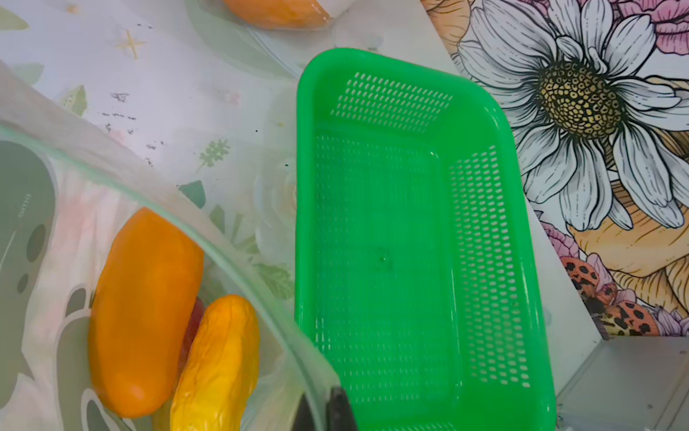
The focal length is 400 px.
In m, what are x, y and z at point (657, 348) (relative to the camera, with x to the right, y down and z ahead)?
(0.376, 0.146, 0.522)

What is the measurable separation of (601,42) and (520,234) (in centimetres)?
22.4

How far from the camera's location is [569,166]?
0.539m

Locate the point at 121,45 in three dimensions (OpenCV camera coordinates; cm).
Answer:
(-23.2, -16.5, 39.0)

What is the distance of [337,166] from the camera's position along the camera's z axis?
0.467m

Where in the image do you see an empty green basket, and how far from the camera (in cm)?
[417, 266], 48.6 cm

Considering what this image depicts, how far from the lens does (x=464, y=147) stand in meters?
0.501

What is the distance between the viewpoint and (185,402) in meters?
0.267

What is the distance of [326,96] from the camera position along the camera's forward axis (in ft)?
1.403

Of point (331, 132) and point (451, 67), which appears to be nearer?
point (331, 132)

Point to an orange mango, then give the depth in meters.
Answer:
(137, 311), 0.280 meters

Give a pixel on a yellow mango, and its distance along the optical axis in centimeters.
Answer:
(214, 373), 27.3 centimeters

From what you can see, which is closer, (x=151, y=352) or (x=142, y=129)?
(x=151, y=352)

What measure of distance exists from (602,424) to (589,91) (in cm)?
34.8

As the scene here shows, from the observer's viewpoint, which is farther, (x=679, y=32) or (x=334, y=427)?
(x=679, y=32)

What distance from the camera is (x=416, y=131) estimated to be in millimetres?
513

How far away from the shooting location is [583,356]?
0.575m

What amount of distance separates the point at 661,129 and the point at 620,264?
175 millimetres

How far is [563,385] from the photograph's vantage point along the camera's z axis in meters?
0.548

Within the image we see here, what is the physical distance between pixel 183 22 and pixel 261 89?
0.362 feet
